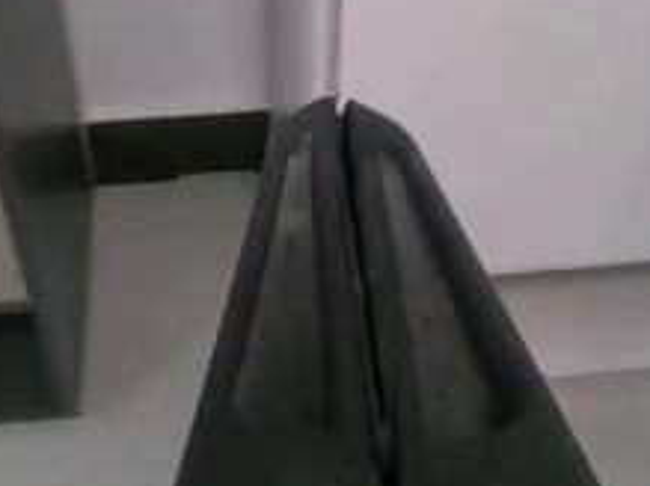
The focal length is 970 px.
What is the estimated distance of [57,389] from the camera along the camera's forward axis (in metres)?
0.668

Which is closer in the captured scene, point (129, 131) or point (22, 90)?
point (22, 90)

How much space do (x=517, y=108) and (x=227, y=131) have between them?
1.207 feet

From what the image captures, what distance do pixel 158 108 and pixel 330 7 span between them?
1.264 feet

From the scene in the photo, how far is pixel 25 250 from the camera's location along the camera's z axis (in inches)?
22.76

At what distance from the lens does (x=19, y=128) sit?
55.8 cm

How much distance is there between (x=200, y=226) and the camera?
0.842m

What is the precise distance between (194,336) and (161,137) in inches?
7.70

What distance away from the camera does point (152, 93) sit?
2.733 ft

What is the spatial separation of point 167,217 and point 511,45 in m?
0.411

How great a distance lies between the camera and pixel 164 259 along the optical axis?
813 mm

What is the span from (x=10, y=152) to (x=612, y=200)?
14.39 inches

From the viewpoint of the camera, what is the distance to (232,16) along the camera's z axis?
792mm

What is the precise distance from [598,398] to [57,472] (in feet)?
1.301

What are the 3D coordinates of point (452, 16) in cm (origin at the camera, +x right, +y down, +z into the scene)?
(6.6, -11.9, 50.4)

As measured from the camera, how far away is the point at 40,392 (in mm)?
686

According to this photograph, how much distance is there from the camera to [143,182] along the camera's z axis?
0.878m

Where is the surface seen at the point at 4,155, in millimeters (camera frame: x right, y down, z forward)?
(-179, -49, 528)

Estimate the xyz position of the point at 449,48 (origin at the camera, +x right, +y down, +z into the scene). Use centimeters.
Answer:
(6.6, -10.4, 51.7)
